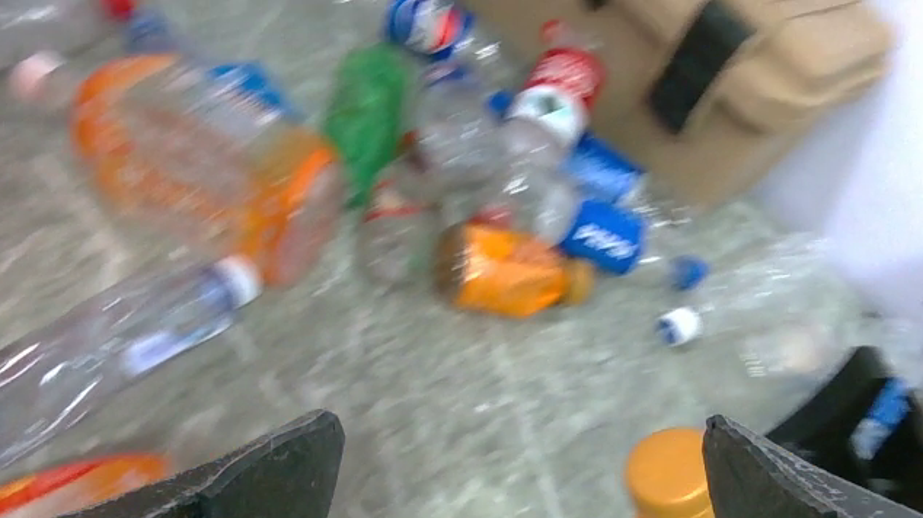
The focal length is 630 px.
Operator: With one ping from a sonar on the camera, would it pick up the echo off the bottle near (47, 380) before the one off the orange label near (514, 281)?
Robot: Yes
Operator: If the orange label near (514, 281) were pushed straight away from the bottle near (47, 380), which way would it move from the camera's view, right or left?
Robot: Right
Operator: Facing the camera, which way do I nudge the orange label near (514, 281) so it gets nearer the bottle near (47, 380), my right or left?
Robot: Right
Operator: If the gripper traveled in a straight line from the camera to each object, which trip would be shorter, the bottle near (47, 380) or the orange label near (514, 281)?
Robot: The bottle
